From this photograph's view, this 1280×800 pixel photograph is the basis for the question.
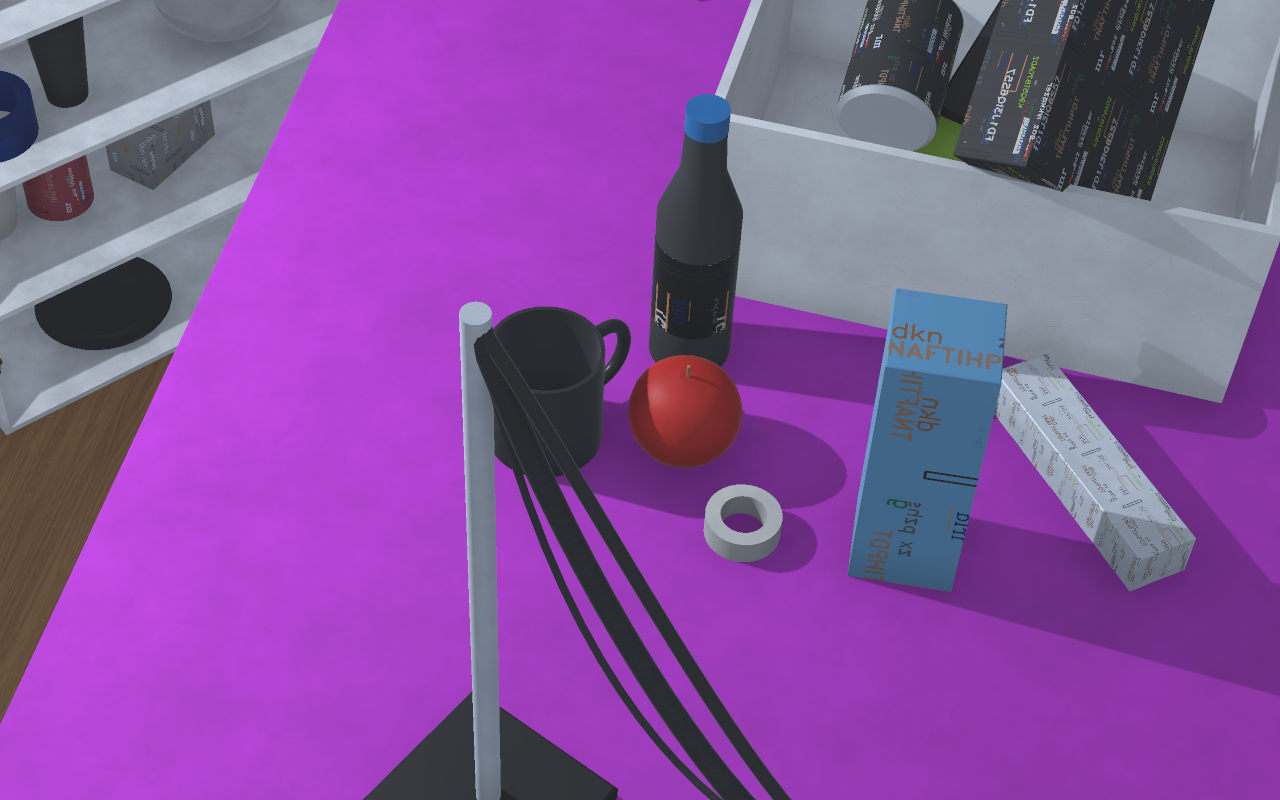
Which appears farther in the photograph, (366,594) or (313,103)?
(313,103)

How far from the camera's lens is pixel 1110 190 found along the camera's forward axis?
1535mm

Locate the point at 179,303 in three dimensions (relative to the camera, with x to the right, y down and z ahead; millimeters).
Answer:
(-582, -122, 2757)

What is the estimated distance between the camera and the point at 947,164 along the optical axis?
1504 millimetres

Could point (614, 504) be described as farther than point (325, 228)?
No

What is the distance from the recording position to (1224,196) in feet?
5.710

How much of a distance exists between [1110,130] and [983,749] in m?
0.444

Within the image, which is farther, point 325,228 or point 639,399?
point 325,228

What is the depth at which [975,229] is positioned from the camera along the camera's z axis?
60.54 inches

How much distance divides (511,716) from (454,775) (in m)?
0.055

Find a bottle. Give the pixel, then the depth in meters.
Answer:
(697, 242), 1.491 meters

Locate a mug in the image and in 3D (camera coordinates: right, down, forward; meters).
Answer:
(560, 363), at (-0.057, -0.026, 1.551)

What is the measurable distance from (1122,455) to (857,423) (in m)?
0.189

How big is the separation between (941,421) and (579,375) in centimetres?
30.7

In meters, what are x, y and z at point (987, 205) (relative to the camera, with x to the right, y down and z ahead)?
(0.242, -0.135, 1.519)

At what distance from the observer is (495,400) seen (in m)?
1.041

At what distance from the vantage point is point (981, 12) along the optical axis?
69.29 inches

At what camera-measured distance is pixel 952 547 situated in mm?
1436

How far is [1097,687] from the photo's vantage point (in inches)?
56.12
